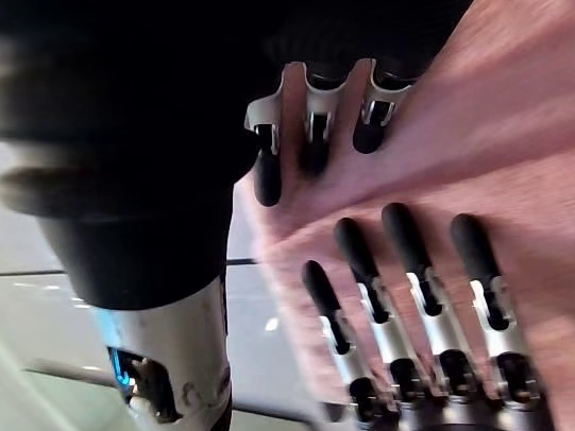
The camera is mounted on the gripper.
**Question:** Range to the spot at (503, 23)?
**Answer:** around 4.7 inches

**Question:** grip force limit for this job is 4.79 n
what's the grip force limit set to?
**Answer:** it's set to 4.79 n.

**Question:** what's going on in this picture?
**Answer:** two black and silver robot hands are at a pink piece of fabric, with a pale surface underneath.

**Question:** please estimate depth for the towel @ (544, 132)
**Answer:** around 5.3 inches

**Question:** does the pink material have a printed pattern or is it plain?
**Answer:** plain, with soft creases

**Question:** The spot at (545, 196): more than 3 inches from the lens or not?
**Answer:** yep

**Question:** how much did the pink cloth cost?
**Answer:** can't tell from the photo

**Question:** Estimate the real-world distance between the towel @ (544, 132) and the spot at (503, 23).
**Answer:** around 1.9 inches

